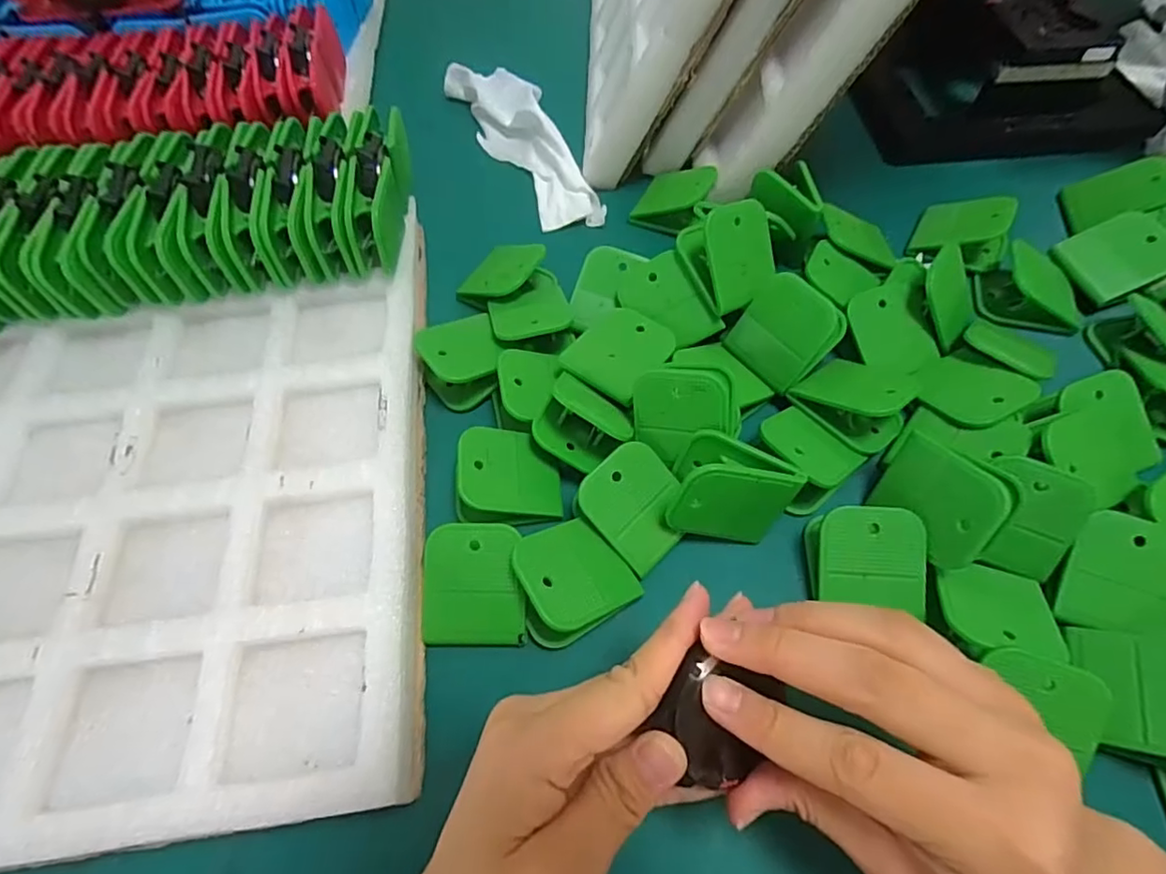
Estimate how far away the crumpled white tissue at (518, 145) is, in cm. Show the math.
Edge pixels: (454, 62), (566, 226)
Actual size ≈ 15.5 cm
Size in the image = √((566 - 454)² + (226 - 62)²) = 199 px
Focal length ≈ 580 px
Distance from the camera = focal length × actual size / size in the image = 580 × 15.5 / 199 = 45.2 cm
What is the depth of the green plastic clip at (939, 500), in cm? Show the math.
Edge pixels: (884, 468), (993, 537)
Actual size ≈ 6.0 cm
Size in the image = √((993 - 884)² + (537 - 468)²) = 129 px
Distance from the camera = focal length × actual size / size in the image = 580 × 6.0 / 129 = 27.0 cm
